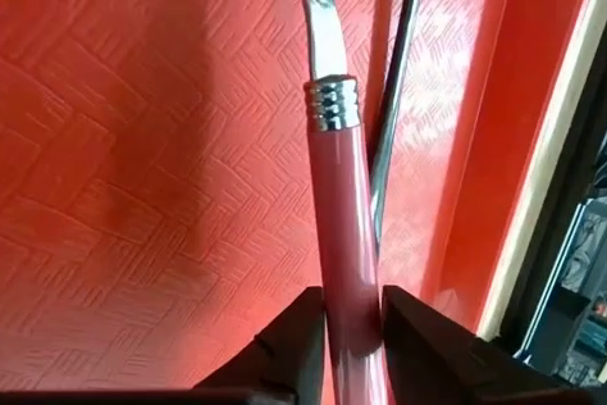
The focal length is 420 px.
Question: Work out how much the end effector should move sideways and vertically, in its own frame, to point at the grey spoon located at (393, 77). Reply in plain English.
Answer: In the gripper's frame, pointing the fingers straight at the grey spoon located at (393, 77) calls for a shift of 1.0 centimetres right and 5.6 centimetres up.

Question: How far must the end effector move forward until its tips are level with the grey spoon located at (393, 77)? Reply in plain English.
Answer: To be level with the grey spoon located at (393, 77), the gripper must still advance 2.7 centimetres.

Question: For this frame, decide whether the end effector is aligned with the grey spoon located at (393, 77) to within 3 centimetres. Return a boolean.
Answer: False

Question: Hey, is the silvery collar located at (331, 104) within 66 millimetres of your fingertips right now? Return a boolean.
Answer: True

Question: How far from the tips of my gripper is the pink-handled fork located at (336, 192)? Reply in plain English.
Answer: The Euclidean distance from the gripper fingertips to the pink-handled fork located at (336, 192) is 3.6 centimetres.

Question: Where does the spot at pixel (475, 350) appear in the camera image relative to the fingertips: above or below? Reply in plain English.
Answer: The spot at pixel (475, 350) appears below the fingertips in the camera image.

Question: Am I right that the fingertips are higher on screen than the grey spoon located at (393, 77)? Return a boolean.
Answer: False.

